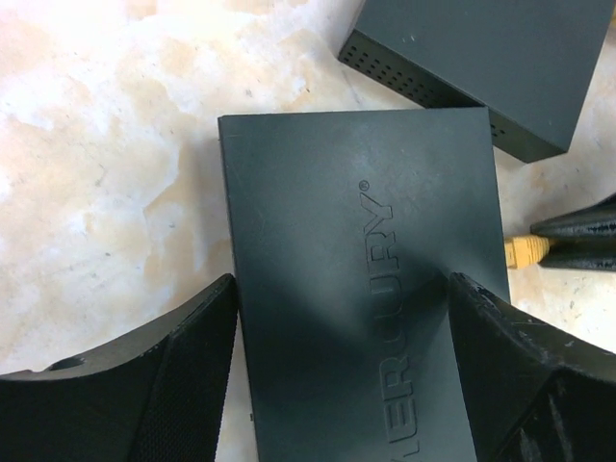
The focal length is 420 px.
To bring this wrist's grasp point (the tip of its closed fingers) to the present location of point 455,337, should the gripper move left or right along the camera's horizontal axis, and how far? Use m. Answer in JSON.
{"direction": "right", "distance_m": 0.034}

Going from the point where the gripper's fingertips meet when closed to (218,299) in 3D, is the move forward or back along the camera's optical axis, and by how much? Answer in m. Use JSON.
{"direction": "back", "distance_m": 0.025}

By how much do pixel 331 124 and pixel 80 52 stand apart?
0.299 ft

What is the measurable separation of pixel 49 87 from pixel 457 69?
144mm

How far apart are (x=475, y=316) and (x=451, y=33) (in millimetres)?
106

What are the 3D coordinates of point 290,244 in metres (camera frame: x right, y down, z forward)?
(-0.005, 0.005, 0.136)

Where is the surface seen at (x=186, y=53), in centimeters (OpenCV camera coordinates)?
(-4.4, -6.6, 15.8)

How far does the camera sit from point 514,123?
15.6 cm

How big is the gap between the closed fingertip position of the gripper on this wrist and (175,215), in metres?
0.067

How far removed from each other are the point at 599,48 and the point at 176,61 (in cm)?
17.3

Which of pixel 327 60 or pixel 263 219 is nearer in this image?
pixel 263 219

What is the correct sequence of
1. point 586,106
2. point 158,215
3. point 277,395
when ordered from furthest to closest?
1. point 586,106
2. point 158,215
3. point 277,395

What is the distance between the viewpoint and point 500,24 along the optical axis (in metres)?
0.155

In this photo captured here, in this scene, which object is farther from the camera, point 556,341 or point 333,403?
point 333,403

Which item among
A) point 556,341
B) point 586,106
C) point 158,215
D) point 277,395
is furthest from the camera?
point 586,106

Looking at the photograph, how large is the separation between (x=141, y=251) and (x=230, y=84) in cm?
7.0

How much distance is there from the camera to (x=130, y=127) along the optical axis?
0.502 ft

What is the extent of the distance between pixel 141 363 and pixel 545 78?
17.3cm

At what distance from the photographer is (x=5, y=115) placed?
0.480 feet

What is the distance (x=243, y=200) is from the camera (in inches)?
5.28

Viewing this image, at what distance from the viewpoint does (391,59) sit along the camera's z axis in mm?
151

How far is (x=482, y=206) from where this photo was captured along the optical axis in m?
0.150

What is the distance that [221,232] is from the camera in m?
0.158

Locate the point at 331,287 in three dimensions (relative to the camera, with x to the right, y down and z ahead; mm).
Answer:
(8, 19, 138)

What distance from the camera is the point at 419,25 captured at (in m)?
0.149

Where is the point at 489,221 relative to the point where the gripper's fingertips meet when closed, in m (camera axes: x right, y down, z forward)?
(0.054, -0.023, 0.001)
